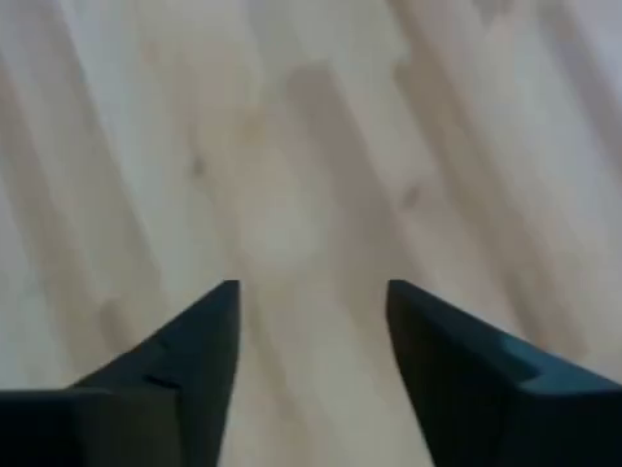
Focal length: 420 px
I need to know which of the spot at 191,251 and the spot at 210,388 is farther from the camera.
Farther: the spot at 191,251
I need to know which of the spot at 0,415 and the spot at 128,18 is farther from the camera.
Farther: the spot at 128,18
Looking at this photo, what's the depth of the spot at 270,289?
235 mm from the camera.
